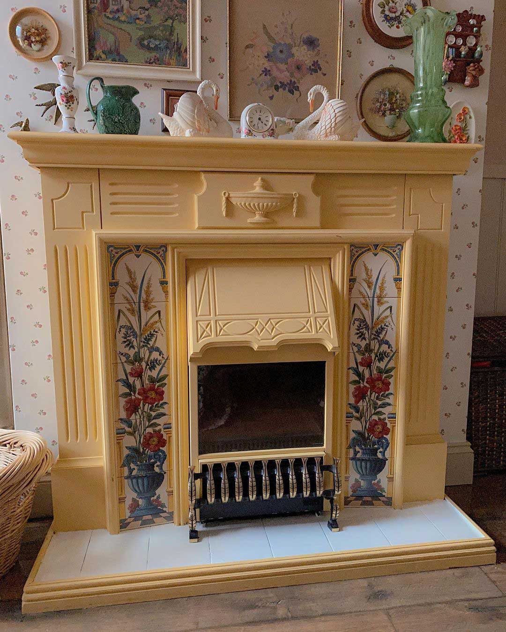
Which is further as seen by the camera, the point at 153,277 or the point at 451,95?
the point at 451,95

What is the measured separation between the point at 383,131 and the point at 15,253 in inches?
67.6

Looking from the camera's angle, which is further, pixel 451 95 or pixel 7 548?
pixel 451 95

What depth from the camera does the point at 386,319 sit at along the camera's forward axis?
207 centimetres

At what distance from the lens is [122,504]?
6.52ft

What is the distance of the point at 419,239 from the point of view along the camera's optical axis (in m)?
2.06

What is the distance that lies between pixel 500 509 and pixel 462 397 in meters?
0.54

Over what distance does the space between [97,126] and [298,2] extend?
1056mm

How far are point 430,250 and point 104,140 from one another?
4.41 feet

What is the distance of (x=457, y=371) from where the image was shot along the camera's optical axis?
98.6 inches

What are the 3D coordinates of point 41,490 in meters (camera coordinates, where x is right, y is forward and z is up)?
(-0.96, 2.27, -0.79)

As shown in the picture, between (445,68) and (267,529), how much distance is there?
7.09 feet

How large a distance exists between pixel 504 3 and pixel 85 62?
2235 millimetres

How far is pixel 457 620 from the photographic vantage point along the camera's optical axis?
166 cm

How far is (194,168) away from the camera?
1852 millimetres

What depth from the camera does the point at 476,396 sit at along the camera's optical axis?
257cm

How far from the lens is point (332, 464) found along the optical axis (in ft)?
6.72

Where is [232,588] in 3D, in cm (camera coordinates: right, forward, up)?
(-7, 178, -97)

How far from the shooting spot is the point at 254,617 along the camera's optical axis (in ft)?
5.49

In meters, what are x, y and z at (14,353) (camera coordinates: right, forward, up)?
(-1.04, 2.18, -0.16)

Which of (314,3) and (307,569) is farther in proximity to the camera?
(314,3)
